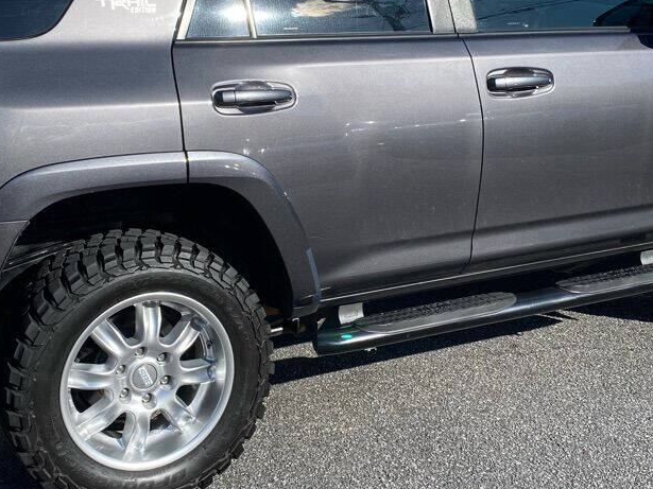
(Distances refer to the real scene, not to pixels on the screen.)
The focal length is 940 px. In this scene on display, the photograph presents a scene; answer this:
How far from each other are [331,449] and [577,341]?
1.44m

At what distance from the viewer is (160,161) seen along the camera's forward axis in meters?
2.72

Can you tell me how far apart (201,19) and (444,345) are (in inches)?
76.5

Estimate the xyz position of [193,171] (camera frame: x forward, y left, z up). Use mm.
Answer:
(2771, 394, 218)

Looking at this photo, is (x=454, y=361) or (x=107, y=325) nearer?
(x=107, y=325)

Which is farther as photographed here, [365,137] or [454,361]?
[454,361]

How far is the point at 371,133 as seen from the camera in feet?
9.99

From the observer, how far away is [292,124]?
291cm

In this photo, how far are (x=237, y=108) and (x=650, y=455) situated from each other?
1787mm

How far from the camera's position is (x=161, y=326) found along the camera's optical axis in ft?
9.81

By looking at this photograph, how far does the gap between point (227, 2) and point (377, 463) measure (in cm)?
159

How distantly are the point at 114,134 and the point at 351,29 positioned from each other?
0.94m

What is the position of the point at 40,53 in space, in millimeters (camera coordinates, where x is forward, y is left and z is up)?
(2637, 818, 546)

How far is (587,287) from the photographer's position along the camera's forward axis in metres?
3.65

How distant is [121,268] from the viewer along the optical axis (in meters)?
2.76

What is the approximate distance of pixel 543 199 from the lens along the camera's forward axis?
3455mm

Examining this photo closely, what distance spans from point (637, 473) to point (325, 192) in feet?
4.42

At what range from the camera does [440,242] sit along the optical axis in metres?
3.32

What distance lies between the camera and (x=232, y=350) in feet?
9.77

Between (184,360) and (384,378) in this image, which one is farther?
(384,378)

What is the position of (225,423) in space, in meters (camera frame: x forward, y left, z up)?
(3.01, 0.32, -0.56)
